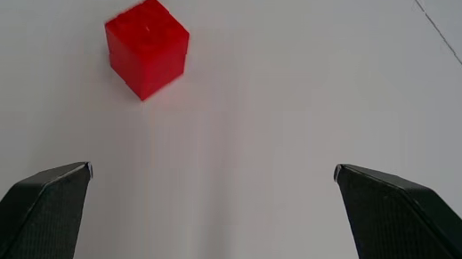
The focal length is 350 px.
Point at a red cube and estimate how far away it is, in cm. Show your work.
Position in the image: (146, 45)
Edge pixels: (124, 12), (171, 81)
Apparent size = sqrt((171 - 124)^2 + (81 - 12)^2) = 83 px
Real size ≈ 4.8 cm
Distance from the camera = focal length * real size / apparent size = 350 * 4.8 / 83 = 20.2 cm
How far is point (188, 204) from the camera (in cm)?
20.8
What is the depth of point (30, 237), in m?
0.06
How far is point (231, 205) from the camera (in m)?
0.21
